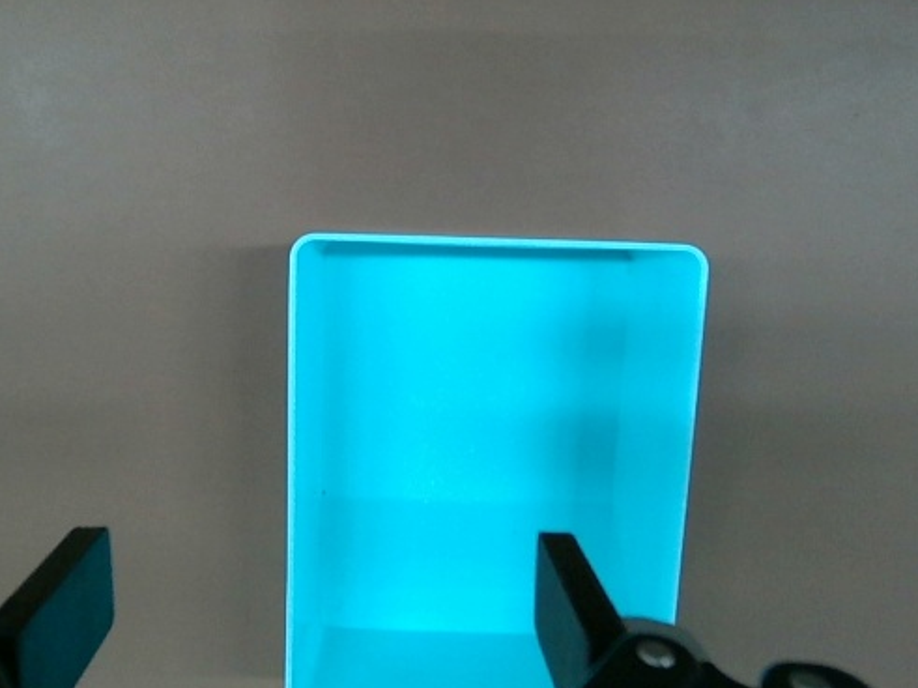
Tell the distance of the fingers tips to the bin located at (496,470). 39.0 cm
